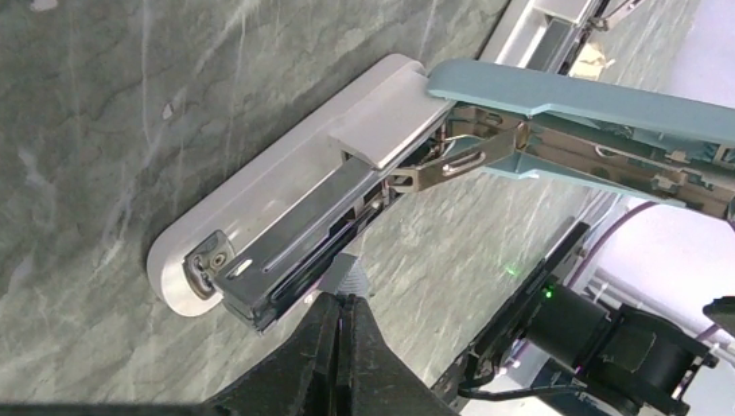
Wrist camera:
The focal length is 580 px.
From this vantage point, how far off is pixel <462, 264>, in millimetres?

~352 millimetres

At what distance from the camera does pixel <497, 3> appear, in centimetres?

~22.7 centimetres

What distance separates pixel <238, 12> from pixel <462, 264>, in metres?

~0.247 metres

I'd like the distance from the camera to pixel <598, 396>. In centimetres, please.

~47.4 centimetres

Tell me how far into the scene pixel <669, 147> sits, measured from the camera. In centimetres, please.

~16.5 centimetres

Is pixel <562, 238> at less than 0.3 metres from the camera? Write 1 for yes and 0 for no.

0

